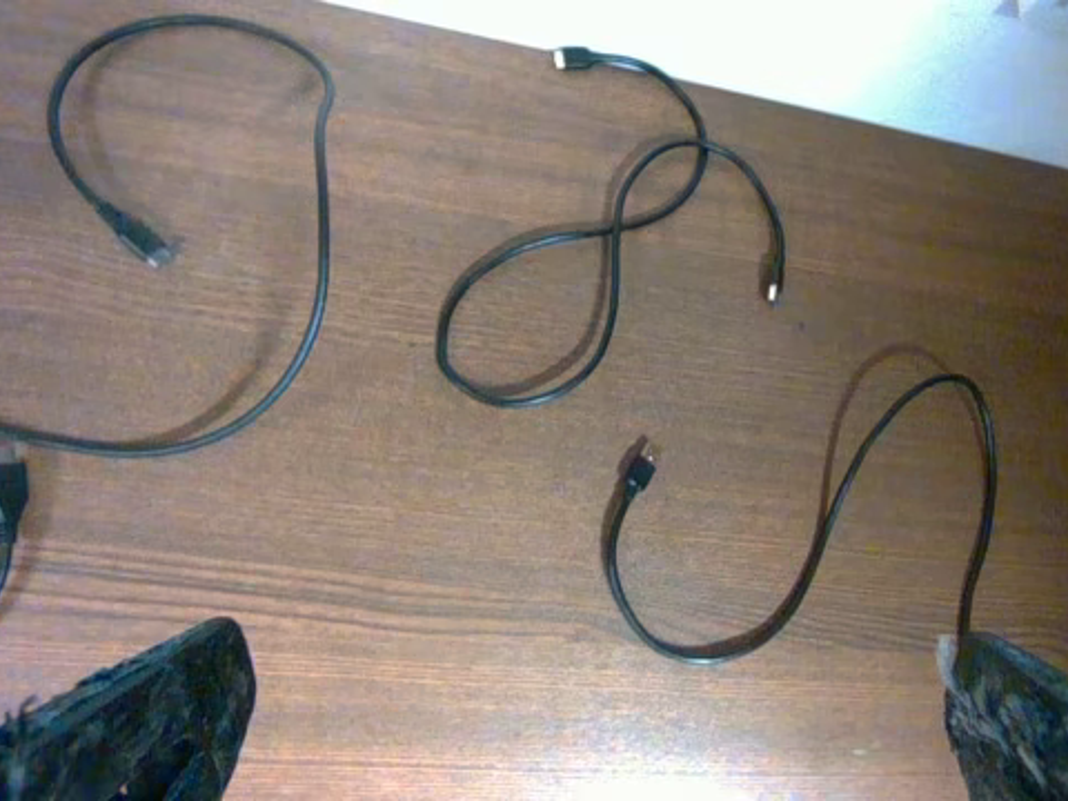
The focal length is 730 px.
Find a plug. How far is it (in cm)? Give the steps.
Location: (1, 475)
Endpoints: (2, 446), (2, 544)
Size in pixels = 544 - 446 = 98 px
True size ≈ 5.3 cm
Depth = focal length × true size / size in pixels = 730 × 5.3 / 98 = 39.5 cm
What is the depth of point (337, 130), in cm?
48.4
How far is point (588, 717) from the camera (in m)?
0.427
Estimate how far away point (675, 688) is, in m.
0.444
